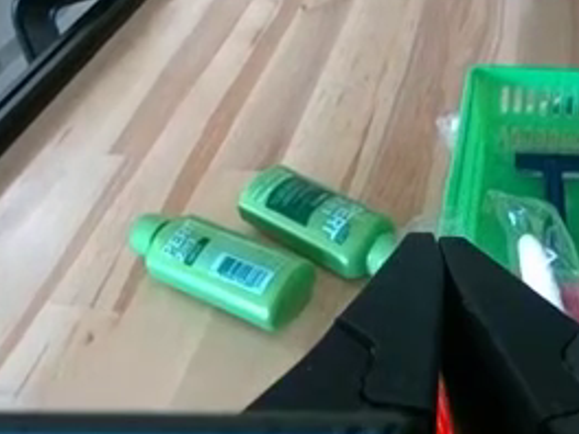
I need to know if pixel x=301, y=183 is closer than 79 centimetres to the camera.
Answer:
yes
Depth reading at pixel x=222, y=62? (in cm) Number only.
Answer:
53.2
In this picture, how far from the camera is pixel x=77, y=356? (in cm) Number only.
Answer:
35.1
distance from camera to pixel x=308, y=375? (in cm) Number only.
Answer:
6.7
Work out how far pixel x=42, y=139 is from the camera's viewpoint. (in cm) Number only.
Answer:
48.8
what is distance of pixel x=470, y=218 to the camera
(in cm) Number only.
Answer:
32.2
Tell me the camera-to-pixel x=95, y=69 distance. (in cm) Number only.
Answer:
55.1
